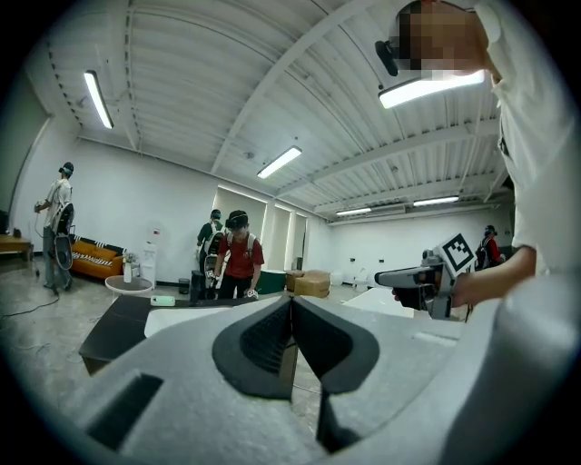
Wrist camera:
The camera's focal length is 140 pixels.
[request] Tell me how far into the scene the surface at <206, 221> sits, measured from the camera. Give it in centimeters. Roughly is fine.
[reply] Approximately 300 cm.
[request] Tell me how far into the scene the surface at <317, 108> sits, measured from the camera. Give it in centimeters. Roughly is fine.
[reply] Approximately 142 cm.
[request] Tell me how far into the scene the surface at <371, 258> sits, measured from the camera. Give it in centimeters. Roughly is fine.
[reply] Approximately 453 cm.
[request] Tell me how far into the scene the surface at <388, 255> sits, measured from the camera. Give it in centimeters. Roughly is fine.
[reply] Approximately 412 cm.
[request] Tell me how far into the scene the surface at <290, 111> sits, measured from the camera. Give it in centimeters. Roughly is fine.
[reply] Approximately 151 cm.
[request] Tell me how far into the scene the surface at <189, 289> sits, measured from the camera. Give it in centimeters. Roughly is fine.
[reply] Approximately 234 cm.
